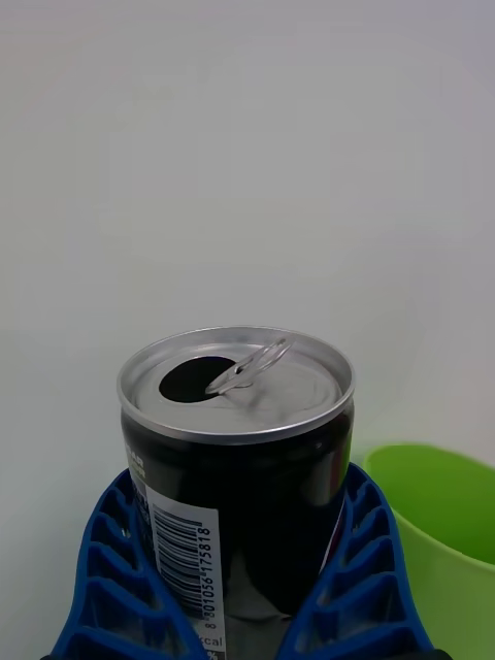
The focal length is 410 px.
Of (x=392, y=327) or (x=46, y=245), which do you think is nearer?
(x=46, y=245)

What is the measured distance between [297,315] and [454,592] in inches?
8.97

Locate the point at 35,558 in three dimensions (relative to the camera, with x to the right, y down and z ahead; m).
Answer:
(-0.151, 0.162, 0.288)

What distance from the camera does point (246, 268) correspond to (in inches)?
11.52

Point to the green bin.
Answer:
(438, 535)

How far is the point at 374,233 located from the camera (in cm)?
33.4

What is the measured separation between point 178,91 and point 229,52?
0.134 ft

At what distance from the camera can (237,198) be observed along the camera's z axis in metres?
0.274

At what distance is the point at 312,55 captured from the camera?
10.53 inches

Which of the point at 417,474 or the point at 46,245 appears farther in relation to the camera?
the point at 417,474

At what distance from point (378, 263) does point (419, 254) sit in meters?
0.047

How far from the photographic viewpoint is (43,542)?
28.7 cm

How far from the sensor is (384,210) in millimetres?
331

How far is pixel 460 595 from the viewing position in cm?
28.2

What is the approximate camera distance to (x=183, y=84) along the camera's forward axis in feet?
0.783

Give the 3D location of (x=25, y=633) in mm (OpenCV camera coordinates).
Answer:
(-166, 227, 303)

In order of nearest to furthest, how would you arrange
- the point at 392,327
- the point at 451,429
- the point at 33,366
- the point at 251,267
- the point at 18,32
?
the point at 18,32 < the point at 33,366 < the point at 251,267 < the point at 392,327 < the point at 451,429

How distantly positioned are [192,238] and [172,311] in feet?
0.167
